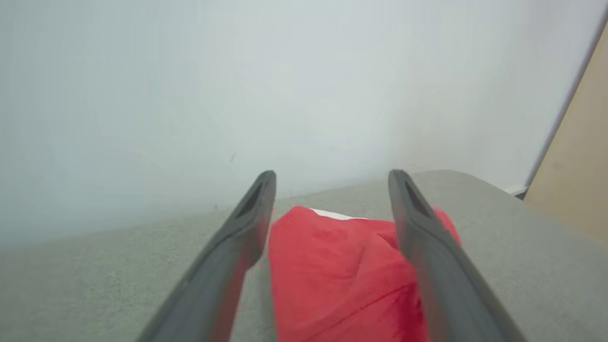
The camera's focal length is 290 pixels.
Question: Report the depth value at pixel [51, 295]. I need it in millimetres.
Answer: Somewhere near 223 mm.

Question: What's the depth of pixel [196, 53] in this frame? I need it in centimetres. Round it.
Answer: Roughly 42 cm from the viewpoint.

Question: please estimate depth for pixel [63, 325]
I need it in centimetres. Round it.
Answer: Somewhere near 20 cm.

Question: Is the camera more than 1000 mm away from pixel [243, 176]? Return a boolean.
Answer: False

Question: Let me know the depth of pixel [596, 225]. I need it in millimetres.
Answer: Roughly 799 mm from the viewpoint.

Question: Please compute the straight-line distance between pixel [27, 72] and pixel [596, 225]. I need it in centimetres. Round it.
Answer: Looks like 139 cm.

